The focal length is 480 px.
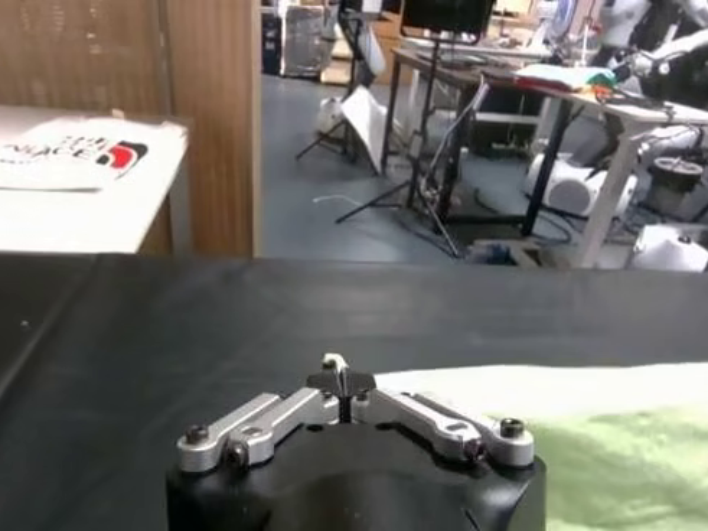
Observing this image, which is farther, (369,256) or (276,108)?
(276,108)

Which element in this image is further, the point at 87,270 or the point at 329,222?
the point at 329,222

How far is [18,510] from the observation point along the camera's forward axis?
0.774 ft

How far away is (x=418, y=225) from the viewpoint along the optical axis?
250.5 cm

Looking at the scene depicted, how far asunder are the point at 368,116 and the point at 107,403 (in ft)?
10.209

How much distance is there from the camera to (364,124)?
3.135 m

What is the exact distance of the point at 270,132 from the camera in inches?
148.50

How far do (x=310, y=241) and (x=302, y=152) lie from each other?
4.154ft

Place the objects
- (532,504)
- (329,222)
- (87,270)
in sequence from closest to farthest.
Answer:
(532,504), (87,270), (329,222)

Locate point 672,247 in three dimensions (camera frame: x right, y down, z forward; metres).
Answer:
(1.245, -0.071, 1.938)

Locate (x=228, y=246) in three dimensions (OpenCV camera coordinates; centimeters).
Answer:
(-27.9, -4.3, 103.3)

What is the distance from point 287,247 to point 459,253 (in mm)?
802

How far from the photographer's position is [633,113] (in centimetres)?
143.6

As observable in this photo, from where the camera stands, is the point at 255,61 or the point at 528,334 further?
the point at 255,61

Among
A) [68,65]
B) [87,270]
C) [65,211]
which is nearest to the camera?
[87,270]

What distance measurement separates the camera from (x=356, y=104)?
3140 mm

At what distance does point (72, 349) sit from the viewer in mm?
341

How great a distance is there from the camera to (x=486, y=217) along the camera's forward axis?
256.9cm

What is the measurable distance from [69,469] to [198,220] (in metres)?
0.924

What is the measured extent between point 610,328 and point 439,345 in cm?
17.6

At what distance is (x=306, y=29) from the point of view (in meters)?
5.717

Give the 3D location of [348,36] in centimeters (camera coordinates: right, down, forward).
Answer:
(-4.6, -162.2, 336.8)

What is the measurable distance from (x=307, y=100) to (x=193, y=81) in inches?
161.00
